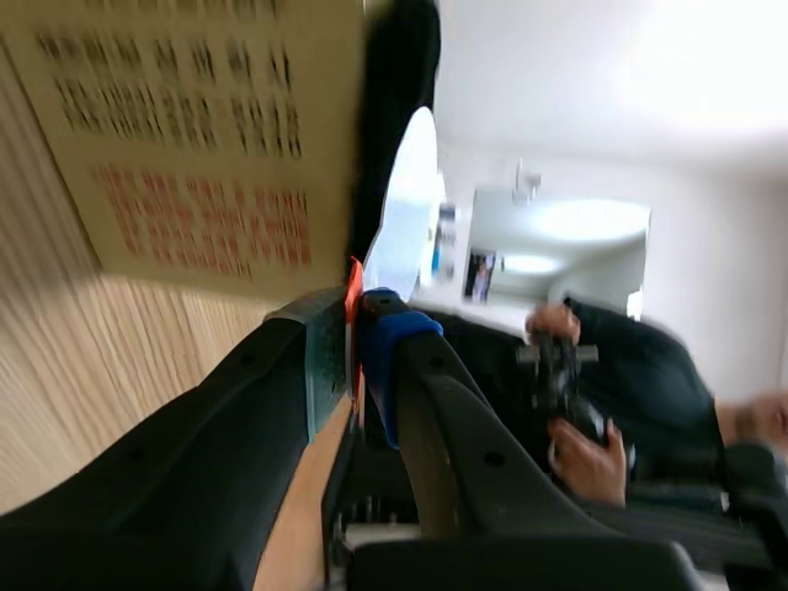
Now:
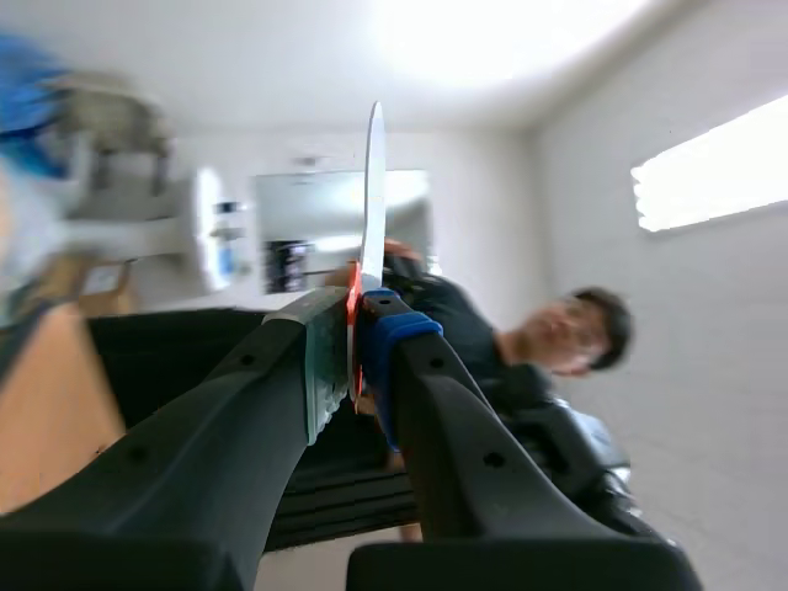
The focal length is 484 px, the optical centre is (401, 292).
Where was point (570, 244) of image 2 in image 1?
out of view
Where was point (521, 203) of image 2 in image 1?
[758, 264]
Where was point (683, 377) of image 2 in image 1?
out of view
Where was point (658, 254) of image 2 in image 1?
out of view
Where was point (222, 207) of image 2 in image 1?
[442, 210]
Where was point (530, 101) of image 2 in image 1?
out of view
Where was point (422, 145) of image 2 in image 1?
[654, 183]
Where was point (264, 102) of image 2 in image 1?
[505, 121]
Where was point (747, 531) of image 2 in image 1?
out of view
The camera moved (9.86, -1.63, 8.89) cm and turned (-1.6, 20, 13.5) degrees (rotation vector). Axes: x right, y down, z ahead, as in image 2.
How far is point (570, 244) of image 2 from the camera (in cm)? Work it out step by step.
Match in image 1: out of view, so can't triangulate
Depth: about 235.7 cm
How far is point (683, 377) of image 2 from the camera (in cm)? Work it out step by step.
Match in image 1: out of view, so can't triangulate
Depth: about 184.3 cm
